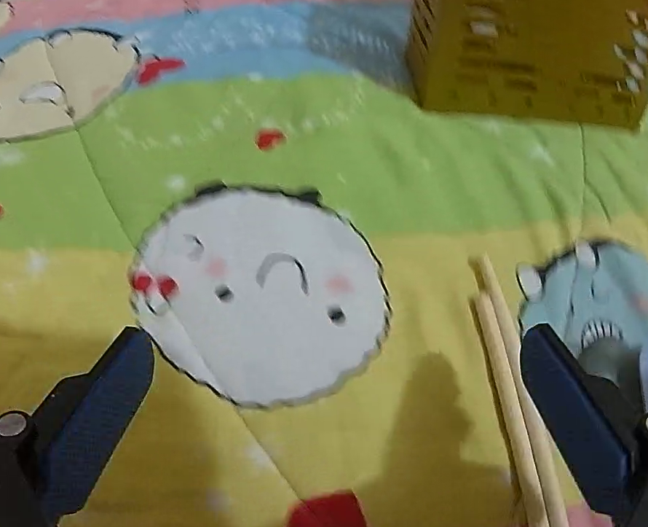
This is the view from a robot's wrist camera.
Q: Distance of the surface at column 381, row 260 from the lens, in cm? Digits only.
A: 17.0
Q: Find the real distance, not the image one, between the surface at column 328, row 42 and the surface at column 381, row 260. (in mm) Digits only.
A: 169
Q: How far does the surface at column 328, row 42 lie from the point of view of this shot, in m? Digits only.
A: 0.263
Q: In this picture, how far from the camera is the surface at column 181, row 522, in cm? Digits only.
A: 11.1
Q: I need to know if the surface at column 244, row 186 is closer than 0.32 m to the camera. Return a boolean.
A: True
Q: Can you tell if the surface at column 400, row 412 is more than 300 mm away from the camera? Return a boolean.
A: False
